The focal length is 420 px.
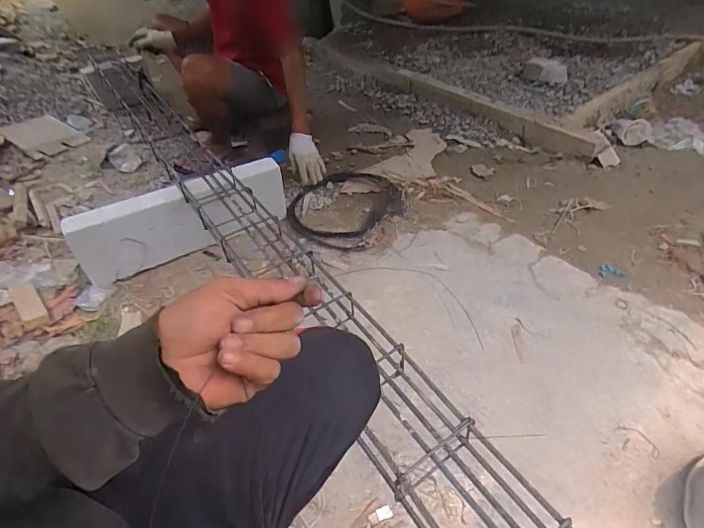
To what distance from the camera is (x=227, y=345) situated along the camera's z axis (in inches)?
11.15

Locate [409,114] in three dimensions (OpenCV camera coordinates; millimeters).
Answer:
(279, -725, 2049)

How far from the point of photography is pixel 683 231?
49.88 inches

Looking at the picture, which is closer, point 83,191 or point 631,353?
point 631,353

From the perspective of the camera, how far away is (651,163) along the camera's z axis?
5.053 feet

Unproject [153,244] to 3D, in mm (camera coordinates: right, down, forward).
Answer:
(-564, -56, 1196)

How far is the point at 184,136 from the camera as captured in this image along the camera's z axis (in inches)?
64.11

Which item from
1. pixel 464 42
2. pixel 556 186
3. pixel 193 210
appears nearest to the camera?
pixel 193 210

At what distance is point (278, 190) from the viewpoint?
4.537ft

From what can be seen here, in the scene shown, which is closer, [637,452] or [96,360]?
[96,360]

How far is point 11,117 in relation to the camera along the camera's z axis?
2.006 meters

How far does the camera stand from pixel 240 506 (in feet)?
1.372

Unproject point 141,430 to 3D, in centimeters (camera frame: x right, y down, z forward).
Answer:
(-14.0, 11.1, 28.0)

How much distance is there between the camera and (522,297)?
109.9 cm

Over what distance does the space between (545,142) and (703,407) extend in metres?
1.073

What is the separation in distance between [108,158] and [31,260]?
1.951ft

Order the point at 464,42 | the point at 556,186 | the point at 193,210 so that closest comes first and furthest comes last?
the point at 193,210, the point at 556,186, the point at 464,42

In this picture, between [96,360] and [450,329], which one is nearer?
[96,360]

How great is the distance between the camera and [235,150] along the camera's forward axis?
1863mm

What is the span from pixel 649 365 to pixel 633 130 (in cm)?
106.3

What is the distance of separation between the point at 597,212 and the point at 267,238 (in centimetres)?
104.2

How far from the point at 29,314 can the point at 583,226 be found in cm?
159.0

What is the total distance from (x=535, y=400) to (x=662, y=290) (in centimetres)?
51.4
